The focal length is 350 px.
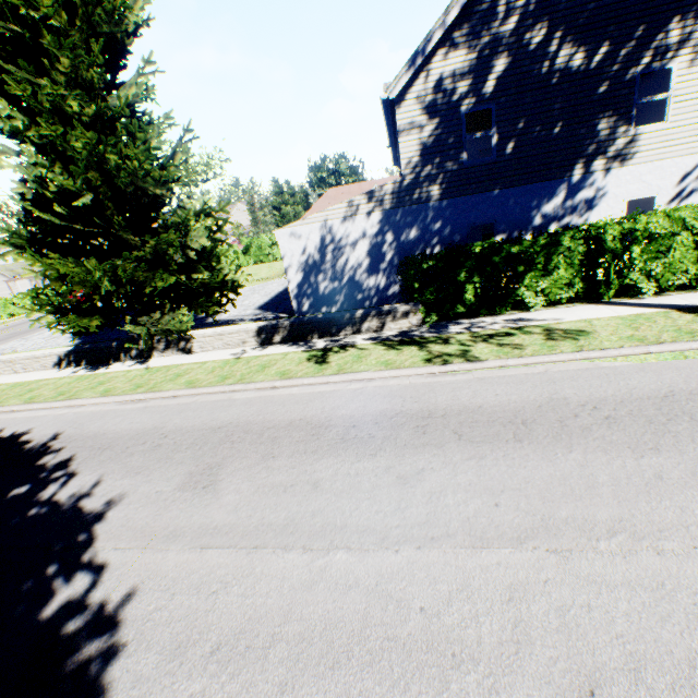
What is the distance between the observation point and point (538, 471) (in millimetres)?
4656

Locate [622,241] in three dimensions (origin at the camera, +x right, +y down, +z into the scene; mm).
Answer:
(7418, -2917, 9477)

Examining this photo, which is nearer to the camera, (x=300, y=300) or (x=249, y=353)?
(x=249, y=353)

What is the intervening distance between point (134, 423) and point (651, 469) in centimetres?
945

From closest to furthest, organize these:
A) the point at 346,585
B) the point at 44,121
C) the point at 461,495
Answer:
the point at 346,585 → the point at 461,495 → the point at 44,121

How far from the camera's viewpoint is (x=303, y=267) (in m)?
13.9

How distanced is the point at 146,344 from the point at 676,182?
17.9 meters

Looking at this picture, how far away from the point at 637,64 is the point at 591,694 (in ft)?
49.2

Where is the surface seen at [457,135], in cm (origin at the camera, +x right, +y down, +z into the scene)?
(360, -707, 1157)

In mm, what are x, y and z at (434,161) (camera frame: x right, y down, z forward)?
(2930, -6402, 11945)

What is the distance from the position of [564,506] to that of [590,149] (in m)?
12.1

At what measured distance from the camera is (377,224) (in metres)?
12.9

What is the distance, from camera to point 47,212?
33.8 ft

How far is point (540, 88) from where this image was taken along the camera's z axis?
35.5 ft

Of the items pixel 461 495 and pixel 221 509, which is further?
pixel 221 509

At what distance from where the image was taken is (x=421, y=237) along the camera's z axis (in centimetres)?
1291

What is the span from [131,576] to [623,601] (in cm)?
521

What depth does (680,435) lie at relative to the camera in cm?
482

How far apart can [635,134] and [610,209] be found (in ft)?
7.20

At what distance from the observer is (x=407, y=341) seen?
377 inches

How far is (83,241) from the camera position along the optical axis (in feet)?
38.7

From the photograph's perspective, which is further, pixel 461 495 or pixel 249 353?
pixel 249 353

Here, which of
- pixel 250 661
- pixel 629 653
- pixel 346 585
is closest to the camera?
pixel 629 653
